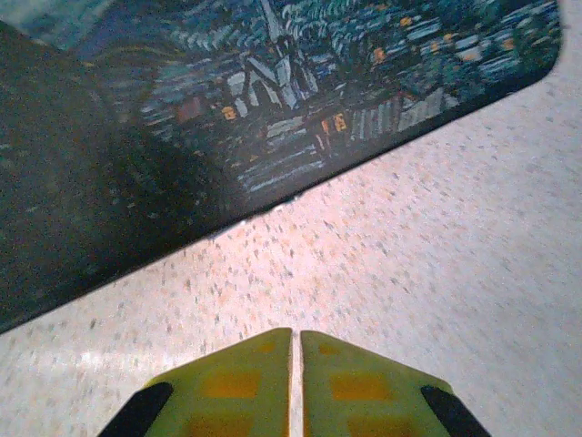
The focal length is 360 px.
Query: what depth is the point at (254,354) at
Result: 75 millimetres.
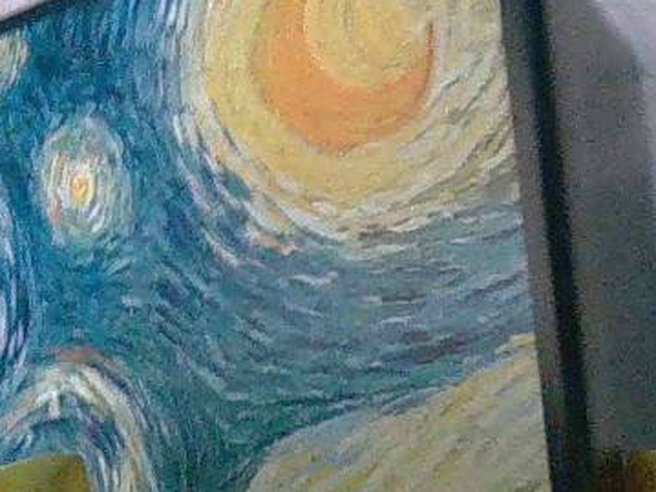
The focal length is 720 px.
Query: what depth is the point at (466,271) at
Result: 89 millimetres.
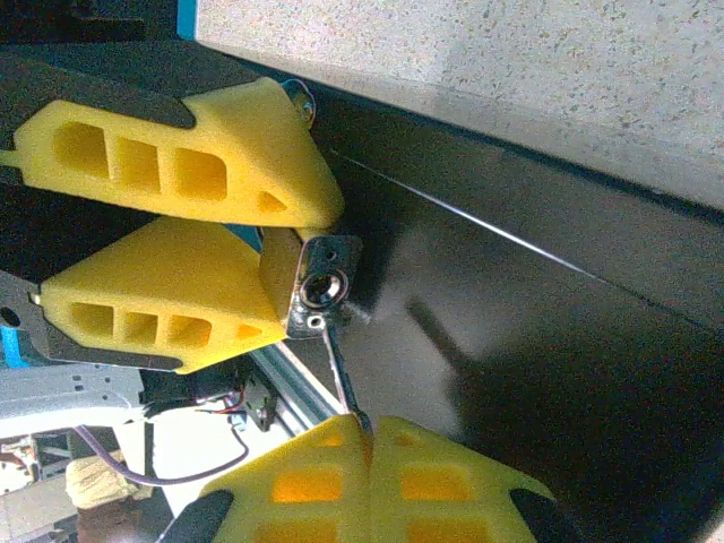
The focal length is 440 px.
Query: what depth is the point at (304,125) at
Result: 115 millimetres.
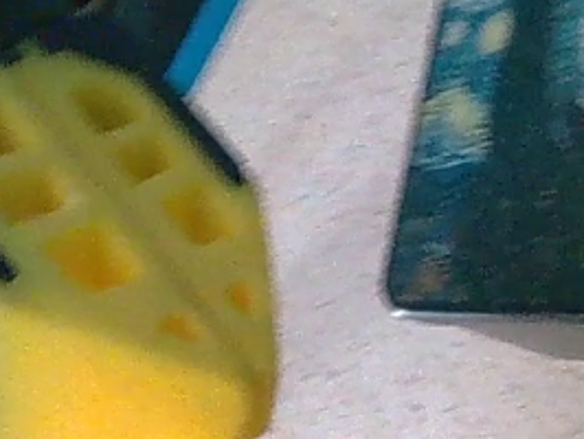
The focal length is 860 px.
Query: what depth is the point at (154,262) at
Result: 120 millimetres.
